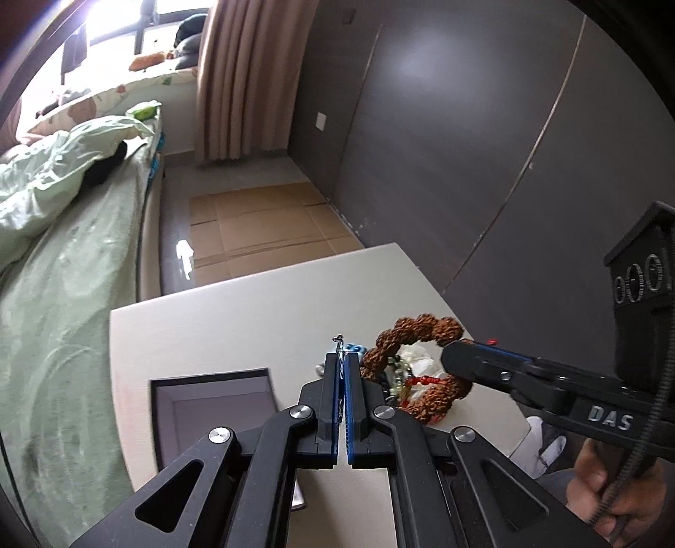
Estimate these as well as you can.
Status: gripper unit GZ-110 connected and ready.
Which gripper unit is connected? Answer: GZ-110
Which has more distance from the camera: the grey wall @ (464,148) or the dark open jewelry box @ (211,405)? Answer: grey wall
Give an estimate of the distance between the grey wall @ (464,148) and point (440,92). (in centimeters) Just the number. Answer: 19
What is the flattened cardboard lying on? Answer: The flattened cardboard is lying on the floor.
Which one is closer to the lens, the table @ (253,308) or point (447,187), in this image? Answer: table @ (253,308)
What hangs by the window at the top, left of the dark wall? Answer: Curtain
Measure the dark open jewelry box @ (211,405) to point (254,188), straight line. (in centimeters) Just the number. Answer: 126
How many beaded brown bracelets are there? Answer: One
